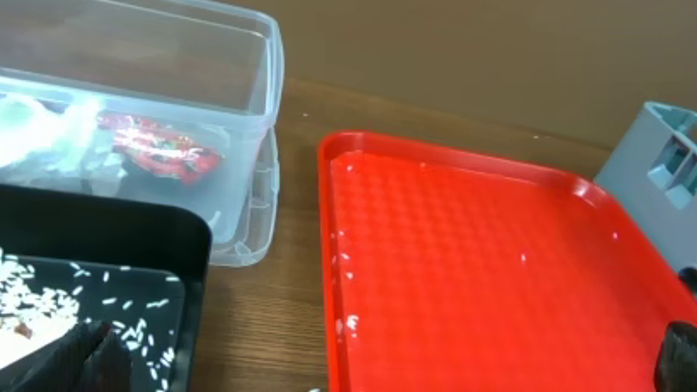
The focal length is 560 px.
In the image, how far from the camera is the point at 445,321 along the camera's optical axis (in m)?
0.358

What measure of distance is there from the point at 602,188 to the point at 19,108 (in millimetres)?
493

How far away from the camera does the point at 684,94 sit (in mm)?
654

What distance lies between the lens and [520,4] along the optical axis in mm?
577

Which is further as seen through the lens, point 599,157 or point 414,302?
point 599,157

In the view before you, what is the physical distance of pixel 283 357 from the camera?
31.3 centimetres

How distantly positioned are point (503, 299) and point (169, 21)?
0.326 meters

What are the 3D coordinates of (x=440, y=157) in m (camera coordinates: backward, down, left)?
(-0.523, -0.037, -0.089)

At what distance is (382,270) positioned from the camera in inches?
15.07

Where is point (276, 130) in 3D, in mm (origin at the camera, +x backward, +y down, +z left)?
(-507, -60, 64)

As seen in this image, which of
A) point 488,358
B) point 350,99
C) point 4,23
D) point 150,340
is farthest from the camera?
point 350,99

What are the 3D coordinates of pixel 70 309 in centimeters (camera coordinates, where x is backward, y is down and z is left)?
(-30.0, 5.8, 14.2)

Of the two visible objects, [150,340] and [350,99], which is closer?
[150,340]

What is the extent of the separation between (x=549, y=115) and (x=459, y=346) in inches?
16.18

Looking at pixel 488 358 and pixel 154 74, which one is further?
pixel 154 74

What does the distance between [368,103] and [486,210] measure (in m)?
0.200

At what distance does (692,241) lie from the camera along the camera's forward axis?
1.456ft

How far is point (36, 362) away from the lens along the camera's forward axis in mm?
81

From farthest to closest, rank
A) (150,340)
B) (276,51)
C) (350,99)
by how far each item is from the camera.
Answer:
(350,99)
(276,51)
(150,340)

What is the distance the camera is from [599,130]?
0.677 m

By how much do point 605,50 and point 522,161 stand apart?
17.4 cm

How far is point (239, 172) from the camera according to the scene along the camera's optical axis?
0.323m

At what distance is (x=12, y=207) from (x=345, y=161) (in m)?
0.254
